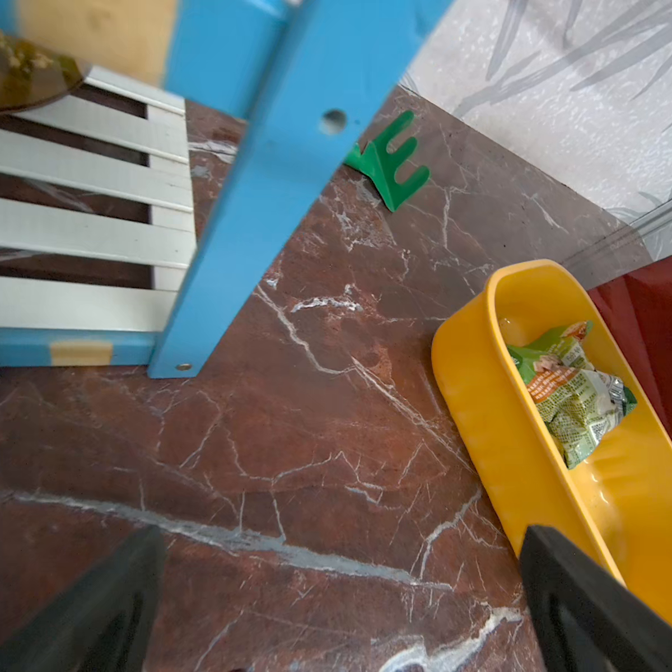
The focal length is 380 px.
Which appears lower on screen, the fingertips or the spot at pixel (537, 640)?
the spot at pixel (537, 640)

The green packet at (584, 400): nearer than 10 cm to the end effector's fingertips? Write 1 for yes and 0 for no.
0

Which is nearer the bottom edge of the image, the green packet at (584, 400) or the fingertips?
the fingertips

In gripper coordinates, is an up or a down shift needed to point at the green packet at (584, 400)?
down

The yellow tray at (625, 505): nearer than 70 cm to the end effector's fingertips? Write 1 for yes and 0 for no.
1

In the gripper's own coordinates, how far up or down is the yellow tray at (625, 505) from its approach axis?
down: 17.0 cm

